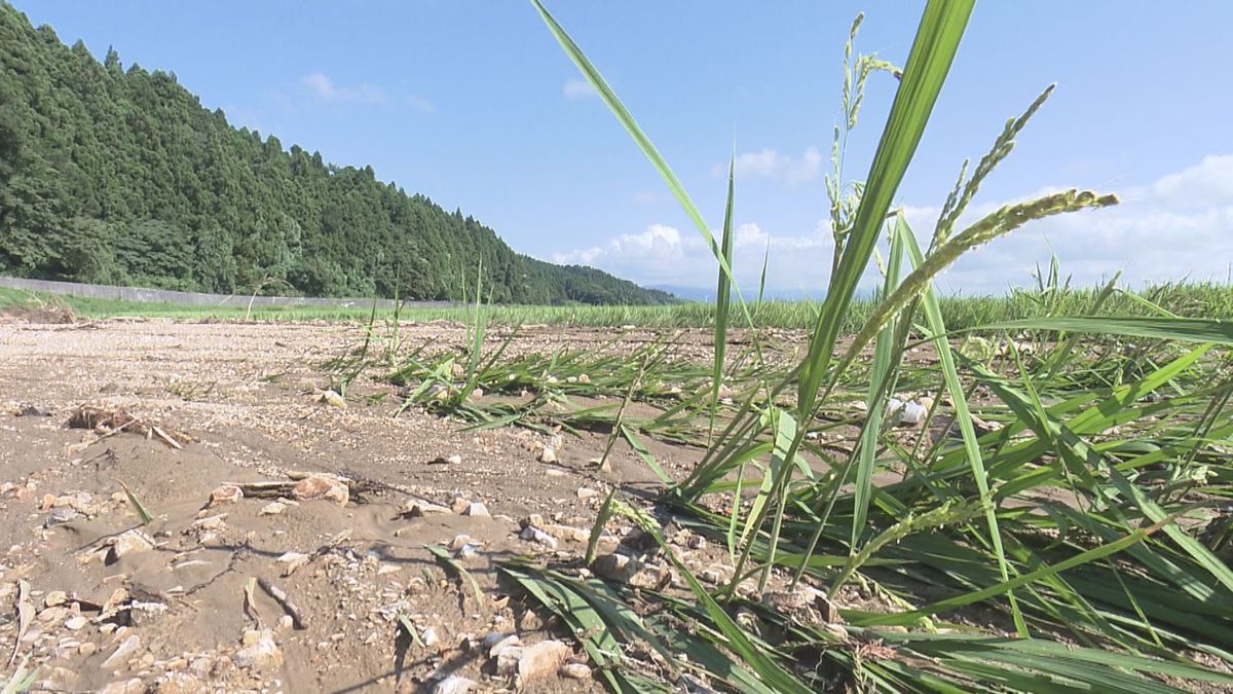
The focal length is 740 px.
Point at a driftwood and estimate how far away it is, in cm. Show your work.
Location: (123, 424)
Opposite edges: (69, 415), (191, 440)
Span in the image = √((191 − 69)² + (440 − 415)²) = 125 px
Real span ≈ 27.0 cm
Distance = focal length × real span ÷ span in the image = 740 × 27.0 ÷ 125 = 159.8 cm
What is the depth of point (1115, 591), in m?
1.05
